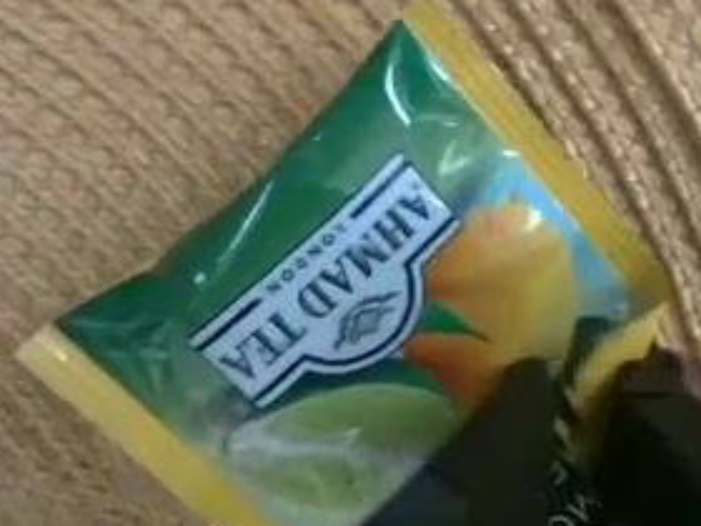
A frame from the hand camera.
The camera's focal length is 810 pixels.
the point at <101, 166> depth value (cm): 11.1
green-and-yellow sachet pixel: <349, 296>
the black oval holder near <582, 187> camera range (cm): not visible
